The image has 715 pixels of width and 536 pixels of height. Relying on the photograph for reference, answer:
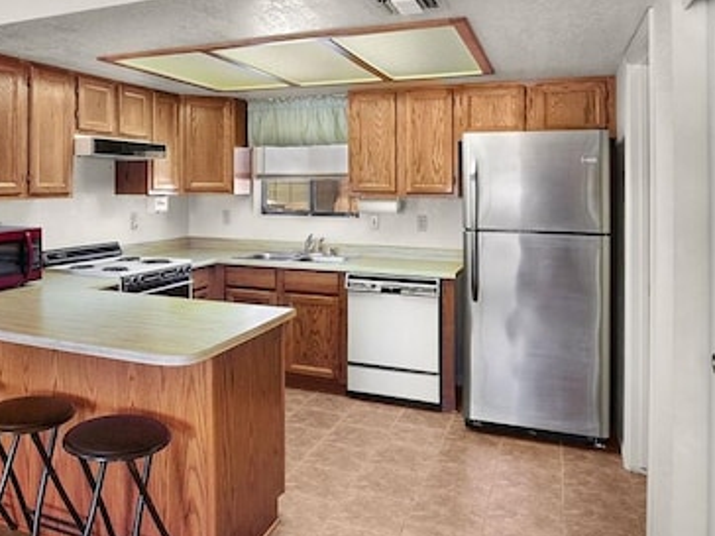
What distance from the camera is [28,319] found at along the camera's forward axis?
266 cm

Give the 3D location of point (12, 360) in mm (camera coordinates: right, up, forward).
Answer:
(-1482, -398, 2727)

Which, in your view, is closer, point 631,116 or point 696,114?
point 696,114

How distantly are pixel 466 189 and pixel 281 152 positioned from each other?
1.88m

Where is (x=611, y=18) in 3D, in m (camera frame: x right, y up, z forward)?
(1.07, 1.06, 3.05)

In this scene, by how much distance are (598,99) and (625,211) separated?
952mm

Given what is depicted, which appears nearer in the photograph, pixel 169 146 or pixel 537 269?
pixel 537 269

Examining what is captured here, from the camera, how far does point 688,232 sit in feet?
7.43

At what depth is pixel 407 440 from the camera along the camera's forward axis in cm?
396

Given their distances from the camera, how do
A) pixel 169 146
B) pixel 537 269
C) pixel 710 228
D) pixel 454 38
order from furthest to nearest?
pixel 169 146
pixel 537 269
pixel 454 38
pixel 710 228

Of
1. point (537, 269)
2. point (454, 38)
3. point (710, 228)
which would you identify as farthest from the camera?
point (537, 269)

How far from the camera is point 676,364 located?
2297 mm

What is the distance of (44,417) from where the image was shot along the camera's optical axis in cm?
225

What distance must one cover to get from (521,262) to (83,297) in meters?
2.46

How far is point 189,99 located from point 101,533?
3.55 m

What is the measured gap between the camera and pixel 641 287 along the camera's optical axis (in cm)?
357

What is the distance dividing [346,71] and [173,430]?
2.65 meters

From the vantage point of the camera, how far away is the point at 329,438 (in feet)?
12.9

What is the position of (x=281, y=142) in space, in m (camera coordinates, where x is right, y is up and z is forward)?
(-0.63, 1.02, 5.46)

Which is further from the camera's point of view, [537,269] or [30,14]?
[537,269]

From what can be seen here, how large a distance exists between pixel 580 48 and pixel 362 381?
2.42 m

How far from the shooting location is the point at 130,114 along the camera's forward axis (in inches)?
180

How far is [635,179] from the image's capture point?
357cm
